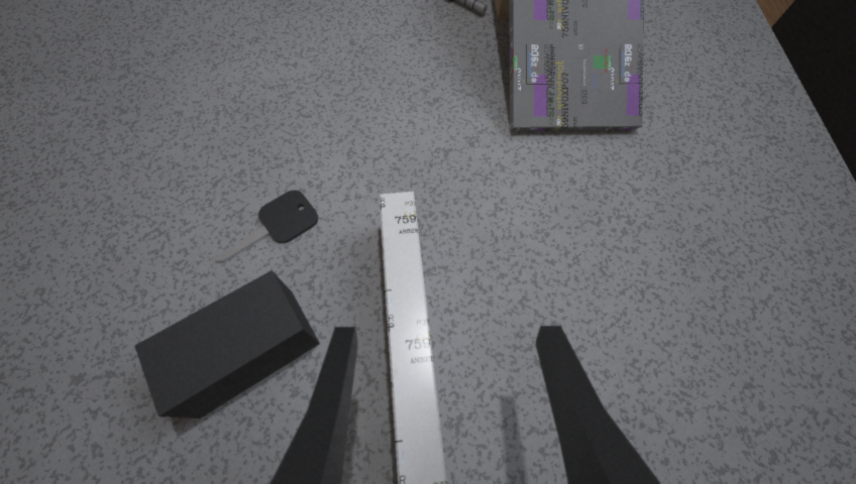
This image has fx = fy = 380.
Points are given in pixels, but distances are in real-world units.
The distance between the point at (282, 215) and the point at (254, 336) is 3 inches.
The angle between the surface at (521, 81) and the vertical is 61 deg.
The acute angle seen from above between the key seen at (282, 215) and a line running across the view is 39 deg.
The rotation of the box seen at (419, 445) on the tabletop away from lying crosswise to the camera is 84 deg.
